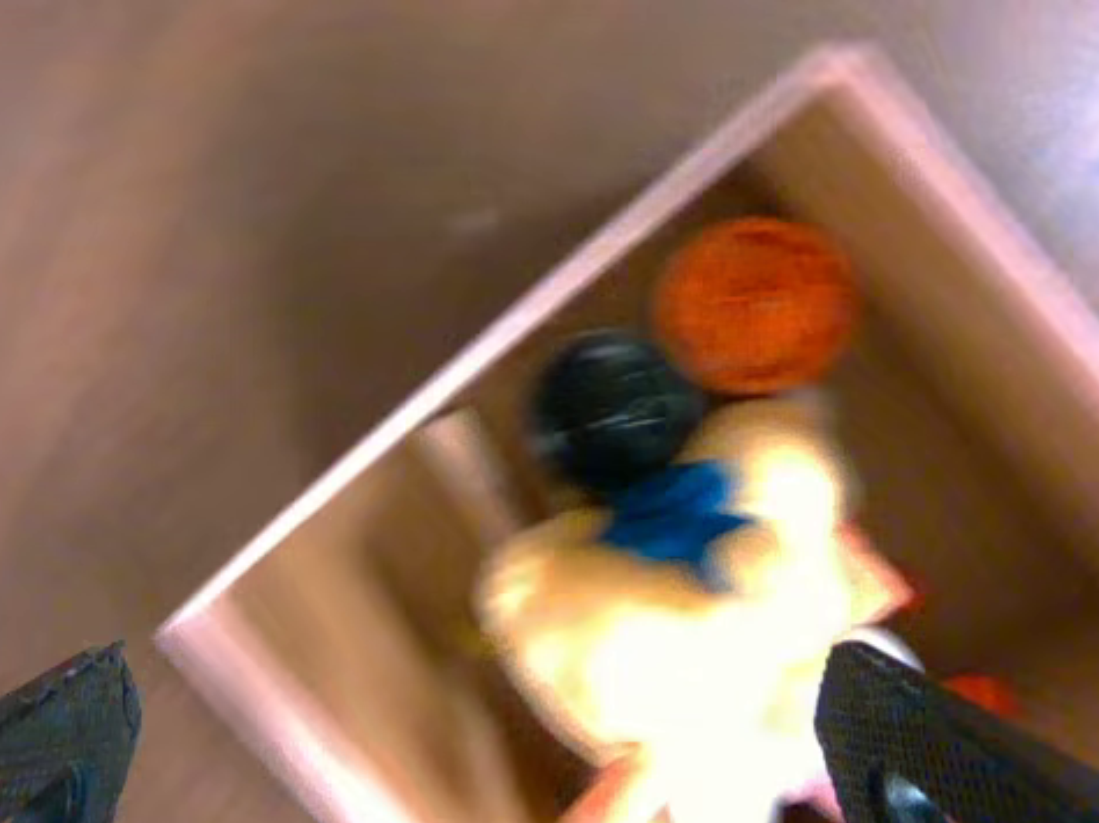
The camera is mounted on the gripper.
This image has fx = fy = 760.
The orange spoked round toy at (x=754, y=297) — depth? I need it in cm.
23.1 centimetres
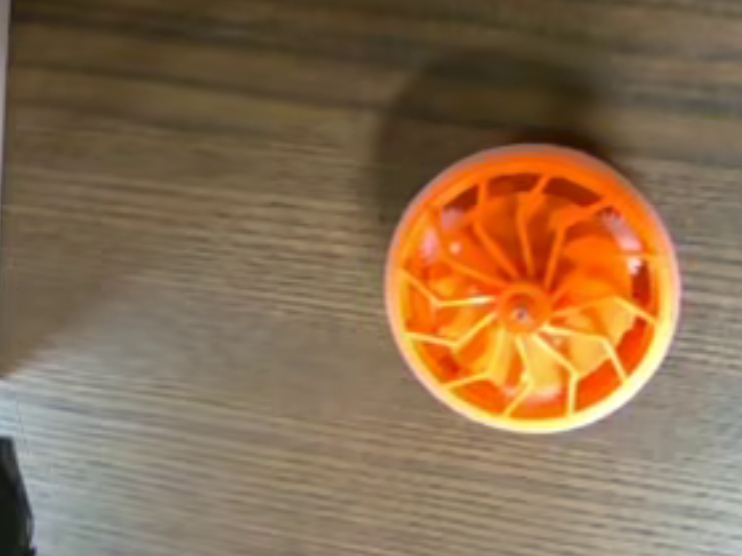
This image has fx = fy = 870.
The orange spoked round toy at (x=533, y=256) — depth? I need it in cm.
14.9 centimetres
